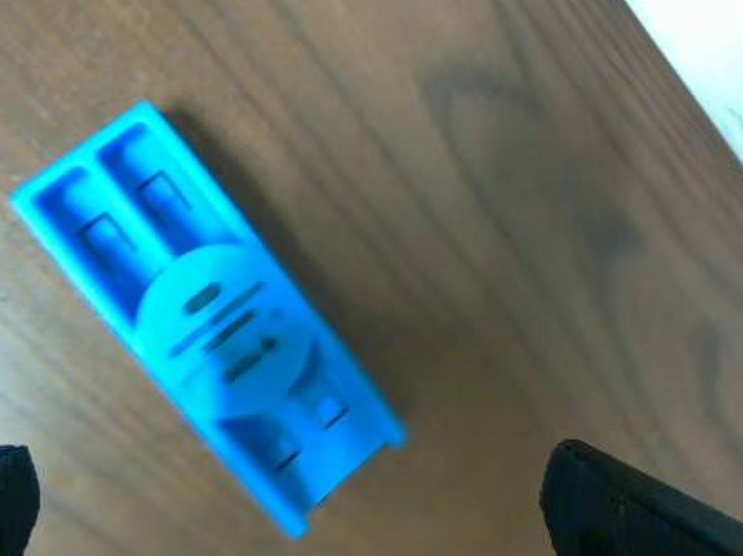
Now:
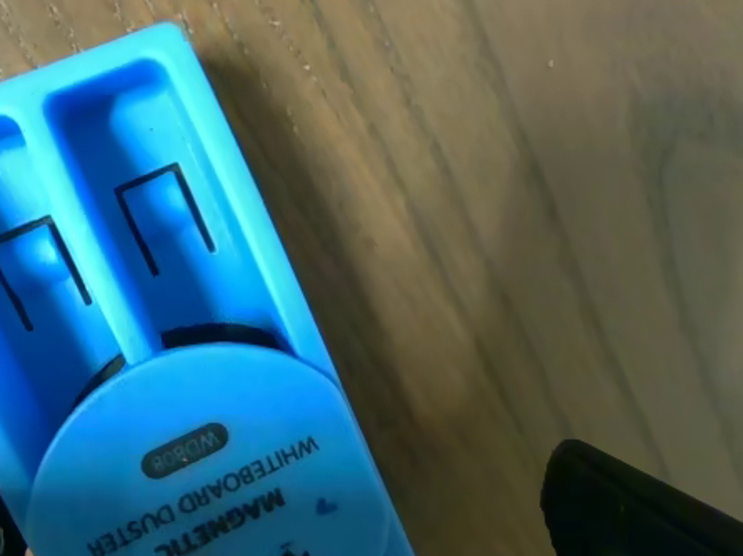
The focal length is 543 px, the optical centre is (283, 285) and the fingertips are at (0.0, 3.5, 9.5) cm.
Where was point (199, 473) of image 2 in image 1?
[212, 308]
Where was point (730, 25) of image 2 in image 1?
[466, 25]
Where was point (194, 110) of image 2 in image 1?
[165, 142]
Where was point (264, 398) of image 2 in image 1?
[232, 266]
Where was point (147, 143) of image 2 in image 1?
[145, 164]
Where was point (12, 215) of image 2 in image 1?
[86, 216]
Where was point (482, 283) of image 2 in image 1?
[352, 199]
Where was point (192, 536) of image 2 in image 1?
[217, 339]
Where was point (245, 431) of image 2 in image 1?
[228, 284]
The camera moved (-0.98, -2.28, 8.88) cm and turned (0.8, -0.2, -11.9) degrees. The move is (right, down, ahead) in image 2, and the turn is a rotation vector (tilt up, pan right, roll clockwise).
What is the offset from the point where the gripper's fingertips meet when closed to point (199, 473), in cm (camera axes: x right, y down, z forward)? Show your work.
Match in image 1: (212, 308)
Lens distortion: small
With the camera's turn undone = (212, 308) rotated by (-0.8, 0.2, 11.9) degrees = (210, 301)
Disparity in y = 301 - 473 = -172 px
Pixels from centre = 301 - 285 = 16 px
Depth = (focal length × move down - pixels from centre × move ahead) / disparity = (543 × (-2.28) - 16 × 8.88) / (-172) = (-1238.04 - 142.08) / (-172) = -1380.12 / (-172) = 8.0 cm
Right of the camera = (x - centre x) × depth / focal length = (199 - 283) × 8.0 / 543 = -1.2 cm
Down from the camera = (y - centre y) × depth / focal length = (473 - 285) × 8.0 / 543 = 2.8 cm
Offset = (right, down, depth) - fingertips = (-1.2, 2.8, 8.0) - (0.0, 3.5, 9.5) = (-1.2, -0.7, -1.5) cm
If I closed now, would that point be between the fingertips? maybe
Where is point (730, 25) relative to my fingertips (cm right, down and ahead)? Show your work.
Match in image 1: (466, 25)
Lens distortion: small
With the camera's turn undone = (466, 25) rotated by (-0.8, 0.2, 11.9) degrees = (516, 77)
Disparity in x = 516 - 730 = -214 px
Pixels from centre = 516 - 283 = 233 px
Depth = (focal length × move right - pixels from centre × move ahead) / disparity = (543 × (-0.98) - 233 × 8.88) / (-214) = (-532.14 - 2069.04) / (-214) = -2601.18 / (-214) = 12.2 cm
Right of the camera ≈ 10.2 cm
Down from the camera ≈ -5.9 cm
Offset = (right, down, depth) - fingertips = (10.2, -5.9, 12.2) - (0.0, 3.5, 9.5) = (10.2, -9.4, 2.7) cm
If I closed now, would that point be between the fingertips? no
